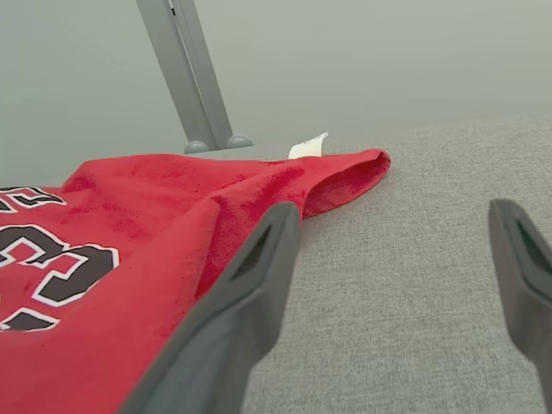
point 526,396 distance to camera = 18.2 cm
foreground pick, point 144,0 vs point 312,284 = point 312,284
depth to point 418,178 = 32.6 cm
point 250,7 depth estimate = 64.6 cm
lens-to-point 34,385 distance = 23.2 cm
